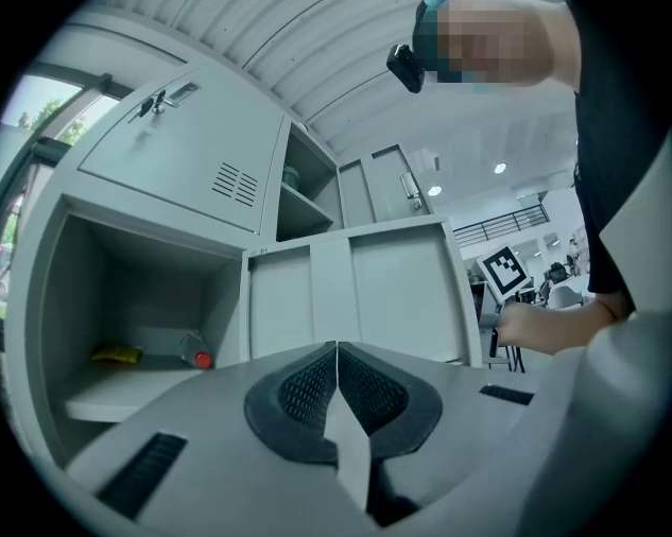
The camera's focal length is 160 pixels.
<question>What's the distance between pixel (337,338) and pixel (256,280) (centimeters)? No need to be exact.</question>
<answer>13 centimeters</answer>
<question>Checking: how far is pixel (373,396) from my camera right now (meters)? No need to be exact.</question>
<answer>0.07 meters</answer>
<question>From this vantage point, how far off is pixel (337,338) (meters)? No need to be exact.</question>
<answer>0.15 meters</answer>
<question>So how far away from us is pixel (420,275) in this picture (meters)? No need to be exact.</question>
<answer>0.15 meters</answer>
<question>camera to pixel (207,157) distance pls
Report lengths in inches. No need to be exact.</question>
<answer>7 inches</answer>
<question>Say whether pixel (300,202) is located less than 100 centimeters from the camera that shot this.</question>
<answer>yes</answer>
